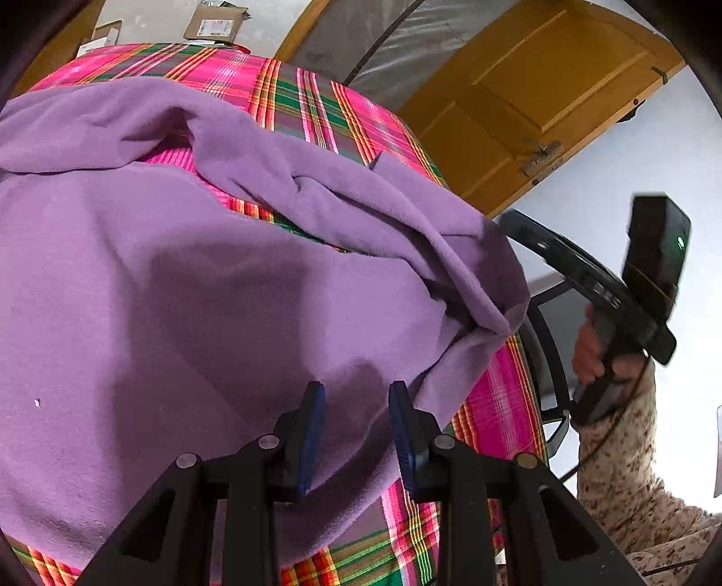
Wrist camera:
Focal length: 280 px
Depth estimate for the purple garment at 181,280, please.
Around 4.3 inches.
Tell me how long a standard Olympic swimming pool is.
A standard Olympic swimming pool is 50 meters long.
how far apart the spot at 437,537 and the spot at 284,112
Around 16.6 inches.
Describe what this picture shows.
A black gripper points at a purple cloth spread over a colorful plaid cover, while a person's hand on the right holds a black device.
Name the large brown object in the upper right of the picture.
a wooden door
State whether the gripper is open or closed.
The gripper is open.
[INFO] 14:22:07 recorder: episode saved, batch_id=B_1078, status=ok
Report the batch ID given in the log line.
B_1078
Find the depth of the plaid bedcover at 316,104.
Around 12.2 inches.
